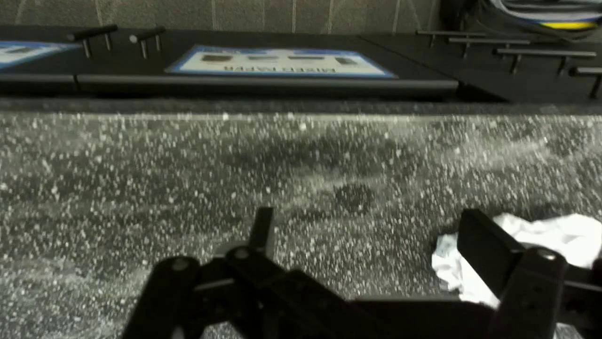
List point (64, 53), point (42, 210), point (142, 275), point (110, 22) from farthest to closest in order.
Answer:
point (110, 22) → point (64, 53) → point (142, 275) → point (42, 210)

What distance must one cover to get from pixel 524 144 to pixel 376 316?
10.05 inches

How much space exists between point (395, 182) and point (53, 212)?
0.874 ft

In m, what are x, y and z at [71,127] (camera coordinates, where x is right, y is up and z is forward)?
(-0.156, 0.030, 0.234)

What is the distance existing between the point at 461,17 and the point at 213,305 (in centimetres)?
102.9

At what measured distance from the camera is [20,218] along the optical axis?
261 millimetres

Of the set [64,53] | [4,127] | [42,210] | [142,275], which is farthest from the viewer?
[64,53]

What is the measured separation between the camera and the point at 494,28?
86.2cm

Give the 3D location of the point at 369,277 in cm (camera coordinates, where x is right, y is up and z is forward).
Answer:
(6.4, -10.0, 32.8)

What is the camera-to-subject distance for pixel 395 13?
1.023 m

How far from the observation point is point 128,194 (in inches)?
10.28

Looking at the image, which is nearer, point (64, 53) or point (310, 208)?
point (310, 208)

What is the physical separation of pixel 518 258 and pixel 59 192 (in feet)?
0.948

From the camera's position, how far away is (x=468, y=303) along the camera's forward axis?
9.5cm

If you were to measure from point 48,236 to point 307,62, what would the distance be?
1.236 ft

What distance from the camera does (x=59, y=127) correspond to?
233 millimetres

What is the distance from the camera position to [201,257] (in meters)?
0.296

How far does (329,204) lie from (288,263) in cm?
7.1

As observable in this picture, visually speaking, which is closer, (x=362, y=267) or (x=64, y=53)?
(x=362, y=267)

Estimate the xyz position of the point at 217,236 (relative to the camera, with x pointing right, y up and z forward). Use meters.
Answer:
(-0.071, -0.054, 0.288)

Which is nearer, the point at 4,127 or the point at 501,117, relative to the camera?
the point at 4,127

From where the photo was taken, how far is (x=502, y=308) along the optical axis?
0.272 feet

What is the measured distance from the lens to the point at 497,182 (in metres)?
0.293
